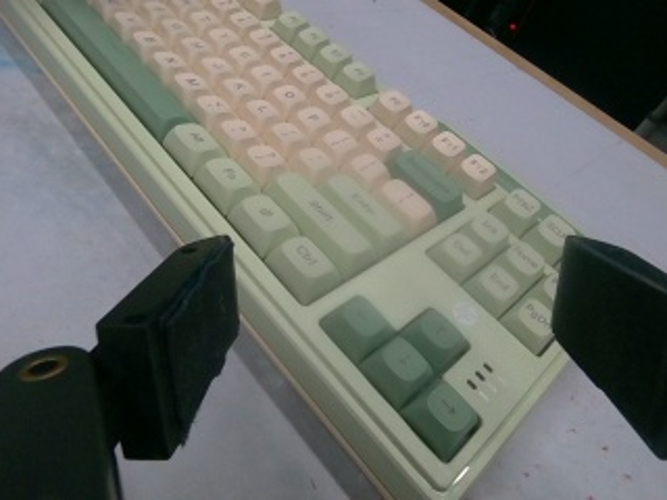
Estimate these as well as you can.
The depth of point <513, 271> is 17.6cm.
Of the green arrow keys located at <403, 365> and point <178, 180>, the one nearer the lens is the green arrow keys located at <403, 365>.
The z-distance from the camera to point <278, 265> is 15.8cm.
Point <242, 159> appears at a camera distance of 18.6cm.
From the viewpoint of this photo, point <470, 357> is 15.3cm away.
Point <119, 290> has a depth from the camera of 16.3cm.
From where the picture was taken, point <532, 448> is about 16.4cm away.
